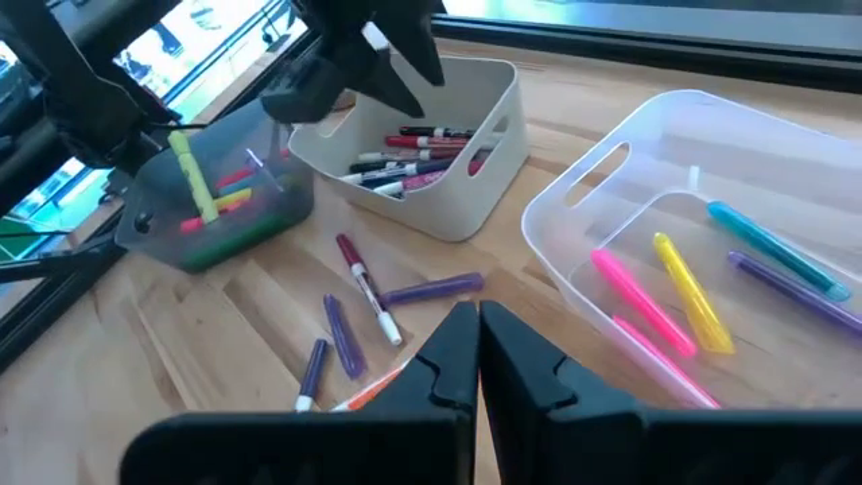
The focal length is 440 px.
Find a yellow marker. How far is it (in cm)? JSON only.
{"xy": [710, 332], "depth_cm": 25.0}
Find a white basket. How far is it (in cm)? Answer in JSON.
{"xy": [447, 208], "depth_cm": 33.0}
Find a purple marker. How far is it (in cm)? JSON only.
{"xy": [744, 262], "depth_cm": 26.5}
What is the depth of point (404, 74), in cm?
43.1
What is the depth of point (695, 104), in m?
0.260
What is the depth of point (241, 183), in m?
0.501
